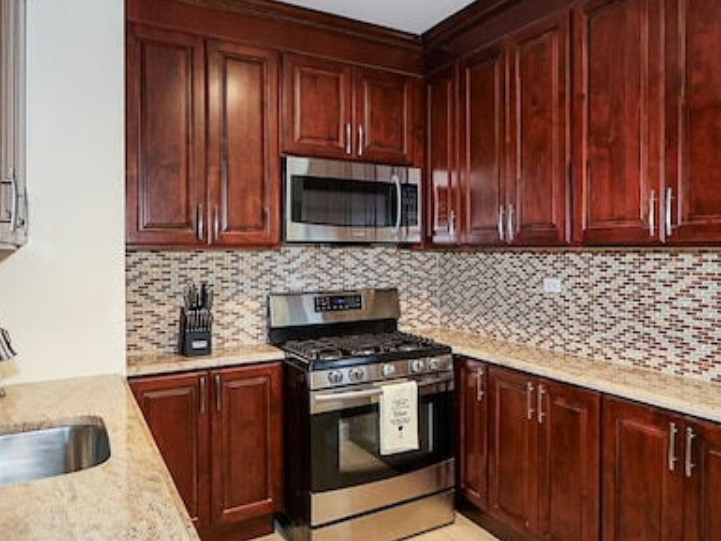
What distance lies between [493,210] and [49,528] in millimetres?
2305

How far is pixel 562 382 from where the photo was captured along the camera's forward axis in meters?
2.43

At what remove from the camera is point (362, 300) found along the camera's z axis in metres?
3.64

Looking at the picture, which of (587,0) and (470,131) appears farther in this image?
(470,131)

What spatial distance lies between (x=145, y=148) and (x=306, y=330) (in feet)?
4.08

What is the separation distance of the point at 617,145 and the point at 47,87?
2.23m

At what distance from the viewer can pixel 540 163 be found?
2.68m

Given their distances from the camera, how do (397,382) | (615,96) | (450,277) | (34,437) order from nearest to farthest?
(34,437)
(615,96)
(397,382)
(450,277)

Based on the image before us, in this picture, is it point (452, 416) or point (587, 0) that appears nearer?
point (587, 0)

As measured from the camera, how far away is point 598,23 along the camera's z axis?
235 cm

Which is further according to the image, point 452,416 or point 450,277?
point 450,277

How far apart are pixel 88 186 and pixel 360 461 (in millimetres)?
1669

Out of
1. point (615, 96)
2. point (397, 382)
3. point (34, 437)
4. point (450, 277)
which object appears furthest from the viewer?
point (450, 277)

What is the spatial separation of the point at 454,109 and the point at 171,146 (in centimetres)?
144

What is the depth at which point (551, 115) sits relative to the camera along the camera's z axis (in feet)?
8.56

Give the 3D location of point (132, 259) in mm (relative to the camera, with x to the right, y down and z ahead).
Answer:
(-1104, -53, 3179)

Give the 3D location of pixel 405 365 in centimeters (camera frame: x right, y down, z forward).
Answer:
(23, 47, 295)

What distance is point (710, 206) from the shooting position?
74.9 inches

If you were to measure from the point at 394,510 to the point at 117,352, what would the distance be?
4.76ft

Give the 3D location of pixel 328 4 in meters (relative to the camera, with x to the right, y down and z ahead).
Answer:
(-0.15, -1.35, 3.16)

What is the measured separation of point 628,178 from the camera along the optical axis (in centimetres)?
221

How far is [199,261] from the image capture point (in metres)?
3.31

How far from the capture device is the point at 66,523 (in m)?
1.23
